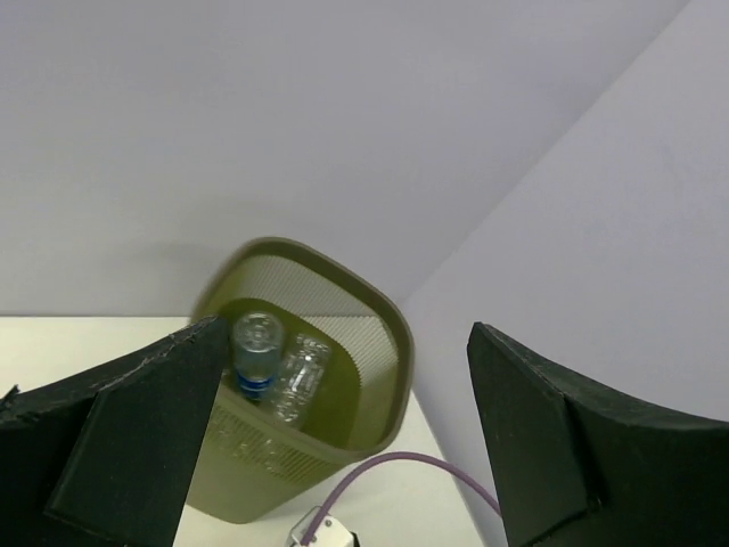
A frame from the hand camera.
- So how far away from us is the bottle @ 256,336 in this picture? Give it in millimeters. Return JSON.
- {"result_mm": 562}
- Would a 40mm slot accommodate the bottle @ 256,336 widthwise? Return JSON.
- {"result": false}
